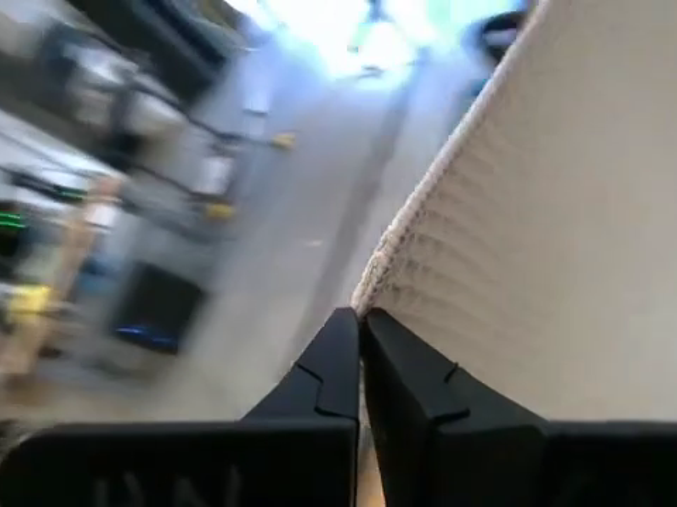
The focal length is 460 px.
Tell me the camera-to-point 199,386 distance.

Around 2.54 m

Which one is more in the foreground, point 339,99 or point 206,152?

Point 339,99

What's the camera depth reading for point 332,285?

Around 2.11 m

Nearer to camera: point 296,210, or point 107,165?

Point 296,210

